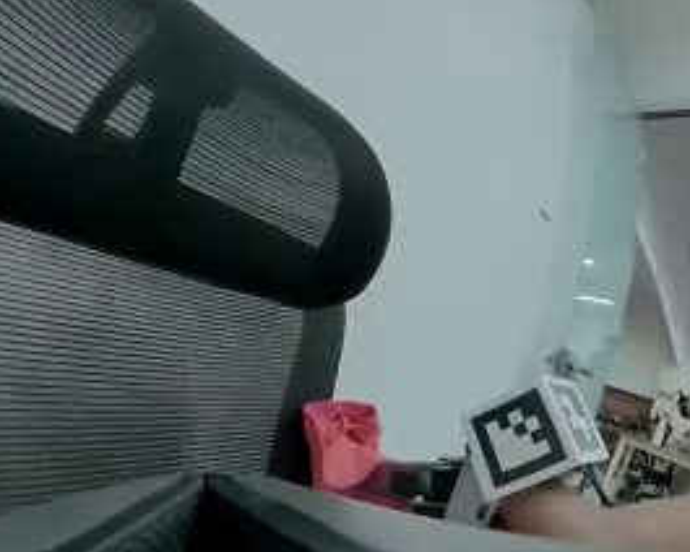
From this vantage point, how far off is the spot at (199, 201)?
Roughly 9.0 inches.

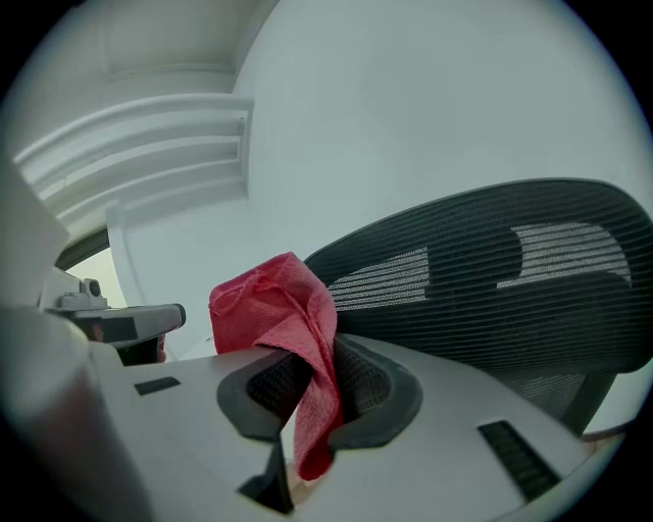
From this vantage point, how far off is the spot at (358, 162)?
Roughly 15.8 inches.

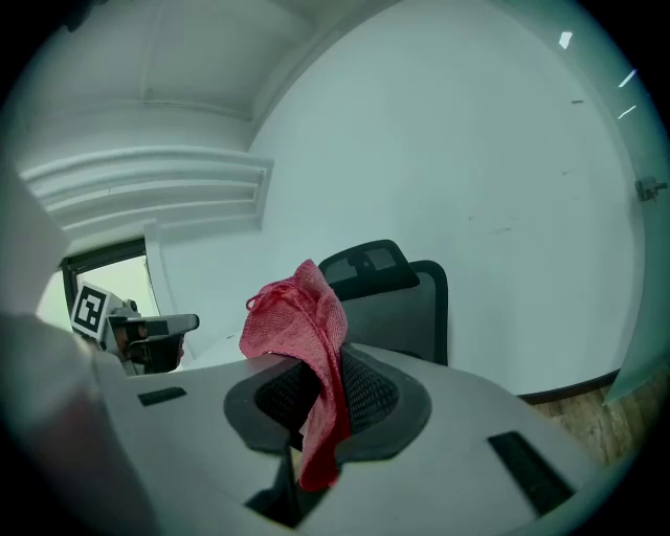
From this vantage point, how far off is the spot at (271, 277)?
Roughly 58.6 inches.

